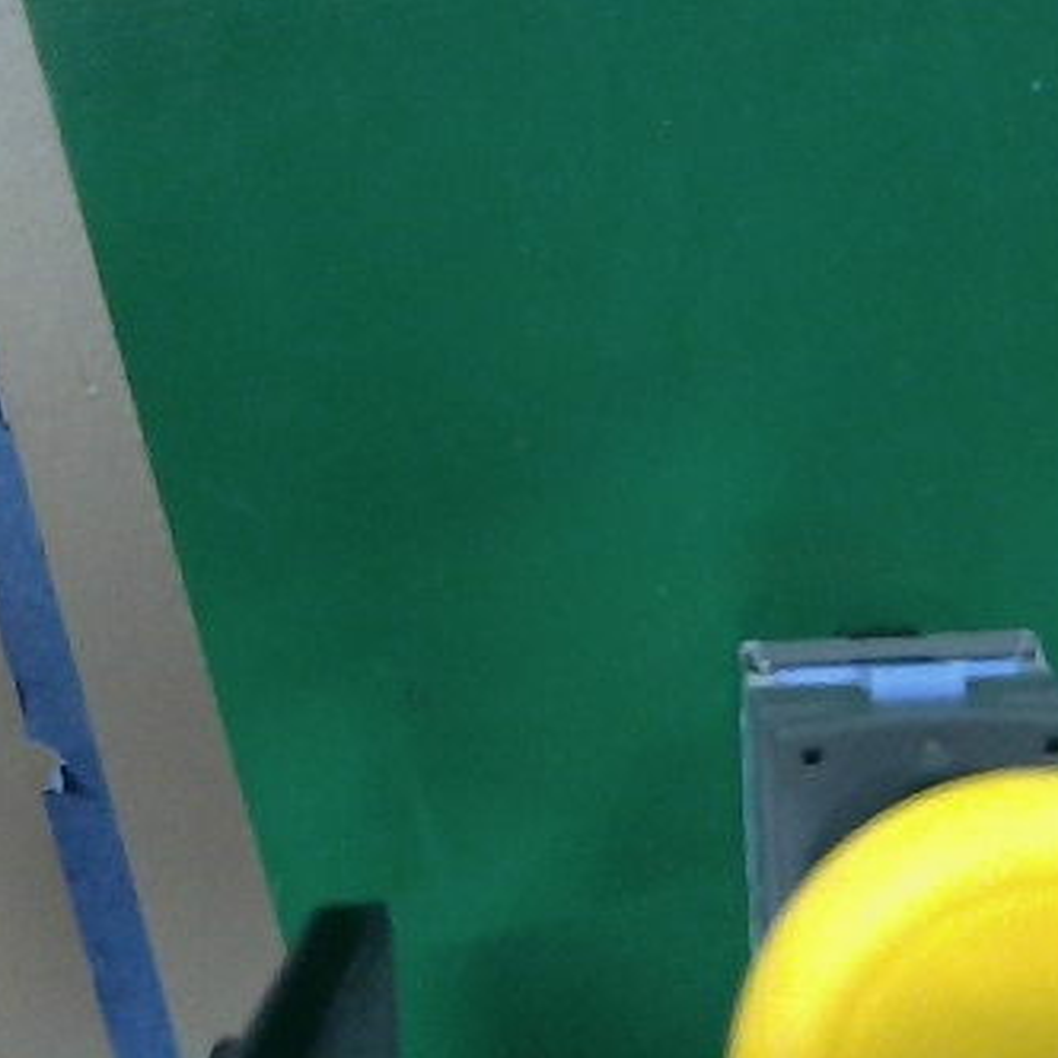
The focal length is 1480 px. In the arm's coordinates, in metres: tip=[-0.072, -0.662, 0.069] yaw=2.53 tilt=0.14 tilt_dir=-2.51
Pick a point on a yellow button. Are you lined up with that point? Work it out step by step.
Yellow button: pixel (1050, 967)
Spot straight below the gripper: (813, 935)
Offset right in the image ~ 0.010 m
Offset up in the image ~ 0.018 m, after correcting for the viewing angle (in raw pixels, the point is below the landing spot)
Image right, in the arm's axes = (cos(yaw), sin(yaw)) = (cos(2.53), sin(2.53)) = (-0.819, 0.574)
Image up, in the arm's axes = (-sin(yaw), cos(yaw)) = (-0.574, -0.819)
Move = offset right * image right + offset up * image up = 0.010 * (-0.819, 0.574) + 0.018 * (-0.574, -0.819) = (-0.019, -0.009) m
Goal = tip + move = (-0.072, -0.662) + (-0.019, -0.009) = (-0.091, -0.671) m
Distance to move = sqrt((-0.019)**2 + (-0.009)**2) = 0.021 m
Lined up (within 0.02 m)? 0.021 >= 0.02, so no
